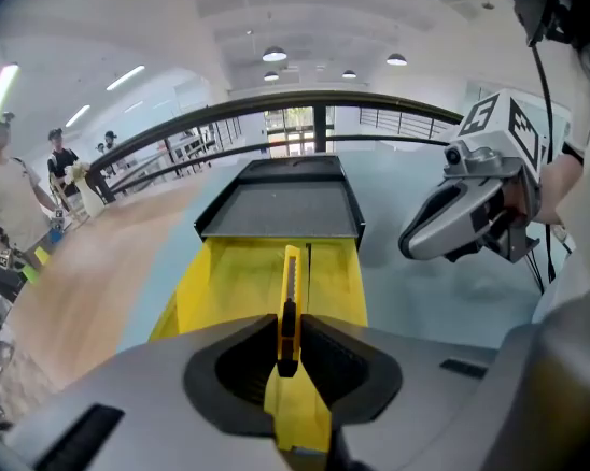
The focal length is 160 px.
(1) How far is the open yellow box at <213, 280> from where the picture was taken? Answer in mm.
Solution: Roughly 203 millimeters from the viewpoint.
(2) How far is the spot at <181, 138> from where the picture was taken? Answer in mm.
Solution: Roughly 2671 millimeters from the viewpoint.
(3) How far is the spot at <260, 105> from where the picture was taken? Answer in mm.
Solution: Roughly 601 millimeters from the viewpoint.
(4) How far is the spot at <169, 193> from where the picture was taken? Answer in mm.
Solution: Roughly 497 millimeters from the viewpoint.
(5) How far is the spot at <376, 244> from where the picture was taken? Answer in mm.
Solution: Roughly 245 millimeters from the viewpoint.
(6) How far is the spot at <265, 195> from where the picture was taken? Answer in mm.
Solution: Roughly 252 millimeters from the viewpoint.
